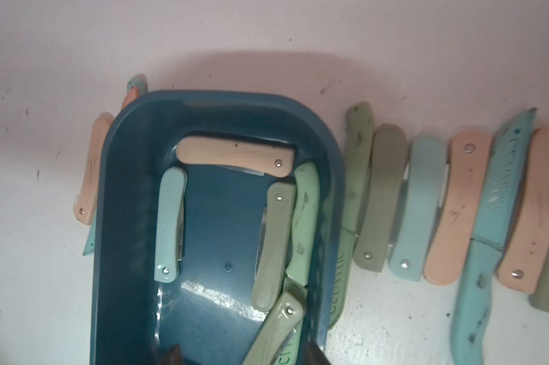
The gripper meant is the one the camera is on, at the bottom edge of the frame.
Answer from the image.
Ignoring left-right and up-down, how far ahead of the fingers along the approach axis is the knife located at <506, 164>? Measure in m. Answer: Projected onto the approach axis, the distance from the fingertips to the knife located at <506, 164> comes to 0.116 m.
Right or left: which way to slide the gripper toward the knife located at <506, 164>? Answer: In the photo, the knife located at <506, 164> is found to the right of the gripper.
